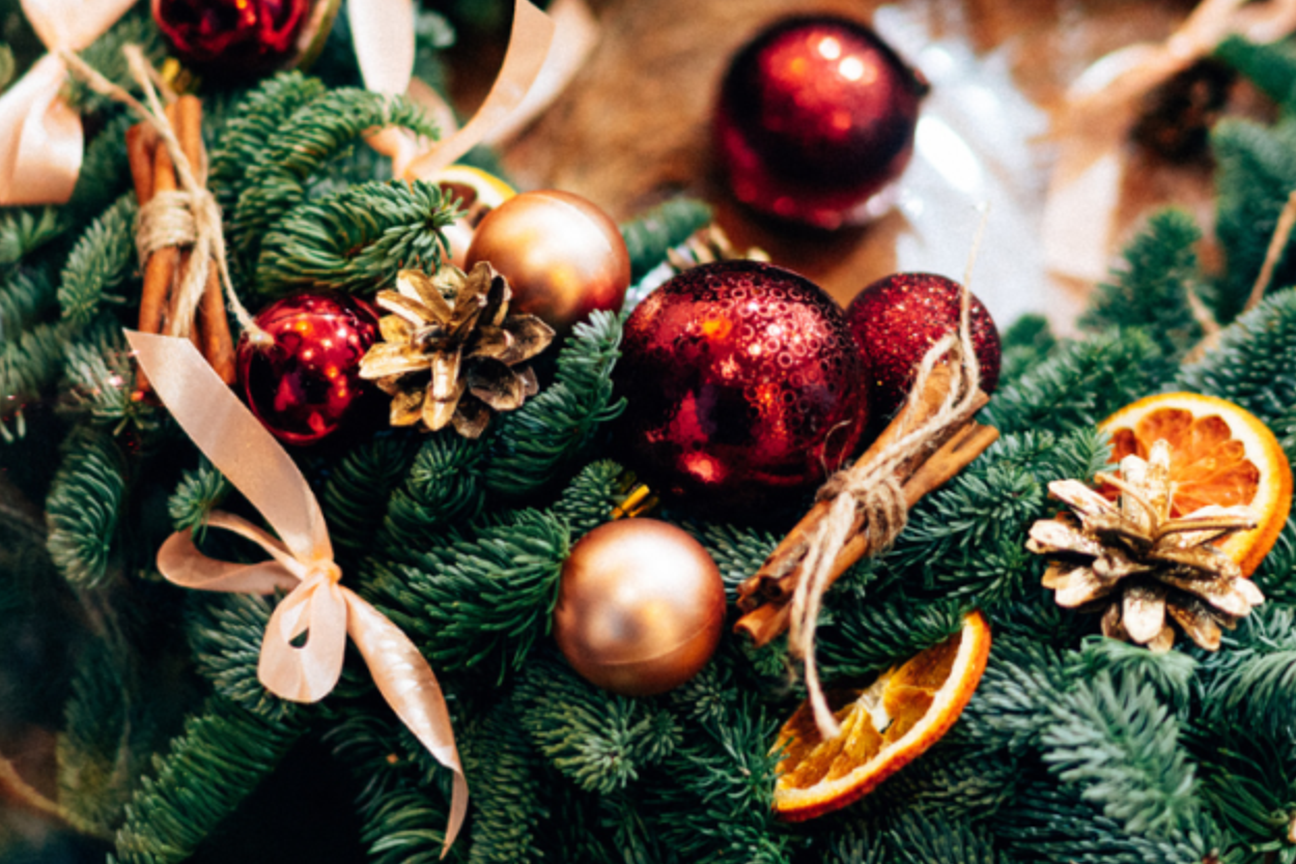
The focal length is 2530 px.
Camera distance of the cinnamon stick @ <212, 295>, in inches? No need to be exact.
Looks like 24 in.
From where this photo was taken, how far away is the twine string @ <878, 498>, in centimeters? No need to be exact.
That's 58 cm.
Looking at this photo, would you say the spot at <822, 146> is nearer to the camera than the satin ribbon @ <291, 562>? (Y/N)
N
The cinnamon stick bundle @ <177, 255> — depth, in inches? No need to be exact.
I'd say 24 in.
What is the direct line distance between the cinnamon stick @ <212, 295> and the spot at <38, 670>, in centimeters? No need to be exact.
Roughly 11 cm.
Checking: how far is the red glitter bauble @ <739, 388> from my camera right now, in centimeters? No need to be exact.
It's about 59 cm away.
